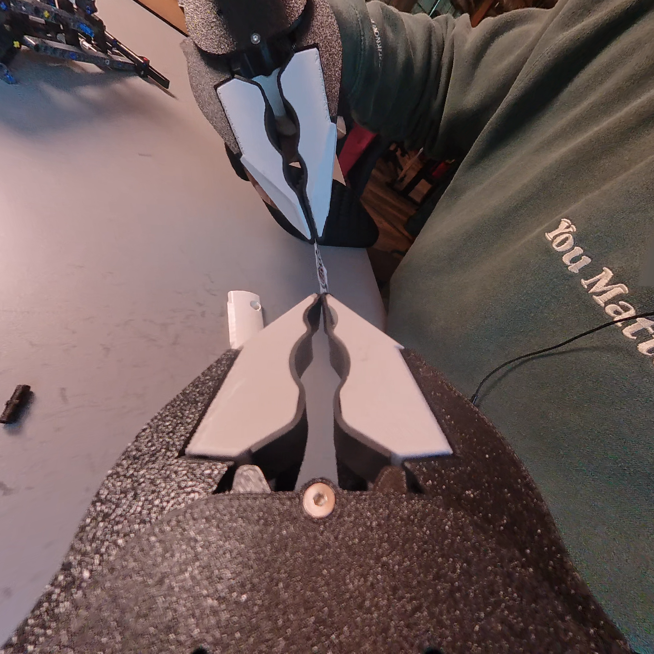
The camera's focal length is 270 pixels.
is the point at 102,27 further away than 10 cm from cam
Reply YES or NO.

YES.

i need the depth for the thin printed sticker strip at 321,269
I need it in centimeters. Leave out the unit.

18.2

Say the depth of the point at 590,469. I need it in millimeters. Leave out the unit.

170

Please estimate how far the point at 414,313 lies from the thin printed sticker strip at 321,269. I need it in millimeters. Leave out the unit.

144

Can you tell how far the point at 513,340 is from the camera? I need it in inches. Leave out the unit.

8.5

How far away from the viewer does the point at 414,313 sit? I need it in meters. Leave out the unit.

0.287

